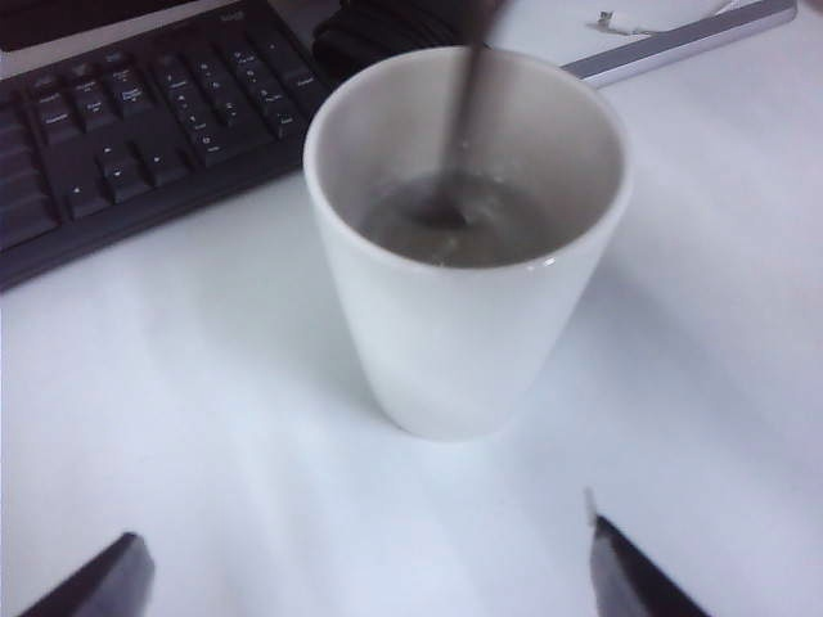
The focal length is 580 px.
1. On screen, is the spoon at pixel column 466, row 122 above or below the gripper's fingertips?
In the image, the spoon at pixel column 466, row 122 is above the gripper's fingertips.
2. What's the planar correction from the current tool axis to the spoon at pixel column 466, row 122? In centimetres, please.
It's 2.1cm to the right and 4.4cm up in the gripper's frame.
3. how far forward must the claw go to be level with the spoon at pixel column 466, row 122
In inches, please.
4.5in.
